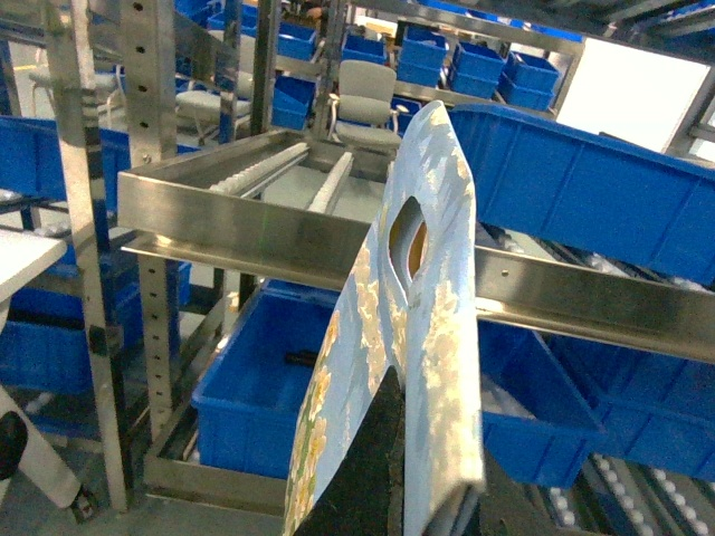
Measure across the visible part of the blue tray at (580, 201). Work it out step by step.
Real size ≈ 17.5 cm
Edge pixels: (568, 245), (599, 136)
Size in the image = √((599 - 568)² + (245 - 136)²) = 113 px
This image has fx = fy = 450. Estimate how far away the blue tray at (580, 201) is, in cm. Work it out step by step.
Depth = focal length × real size / size in the image = 450 × 17.5 / 113 = 69.7 cm
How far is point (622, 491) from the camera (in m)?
1.048
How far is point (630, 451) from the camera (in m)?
1.083
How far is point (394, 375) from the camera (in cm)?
8.6
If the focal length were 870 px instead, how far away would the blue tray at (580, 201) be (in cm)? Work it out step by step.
Depth = focal length × real size / size in the image = 870 × 17.5 / 113 = 134.7 cm
